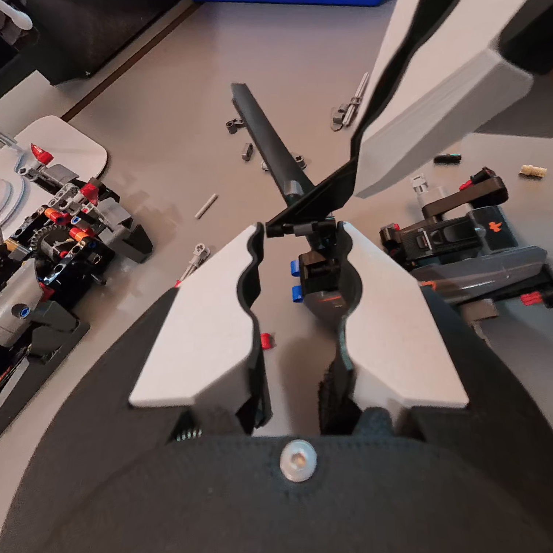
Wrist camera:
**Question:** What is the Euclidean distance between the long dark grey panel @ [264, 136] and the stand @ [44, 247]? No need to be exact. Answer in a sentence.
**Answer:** The distance from the long dark grey panel @ [264, 136] to the stand @ [44, 247] is 8 inches.

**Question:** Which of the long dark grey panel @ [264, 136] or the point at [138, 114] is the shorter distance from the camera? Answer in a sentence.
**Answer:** Comparing the long dark grey panel @ [264, 136] with the point at [138, 114], the nearer to the camera is the long dark grey panel @ [264, 136].

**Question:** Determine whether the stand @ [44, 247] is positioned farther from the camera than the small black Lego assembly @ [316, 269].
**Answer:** Yes.

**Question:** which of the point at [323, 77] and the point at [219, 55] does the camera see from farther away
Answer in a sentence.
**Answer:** Seen from the camera, of the point at [323, 77] and the point at [219, 55] the further one is the point at [219, 55].

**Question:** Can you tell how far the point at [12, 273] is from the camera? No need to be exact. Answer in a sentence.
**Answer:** Along the camera's viewing axis, the point at [12, 273] is 8 inches out.

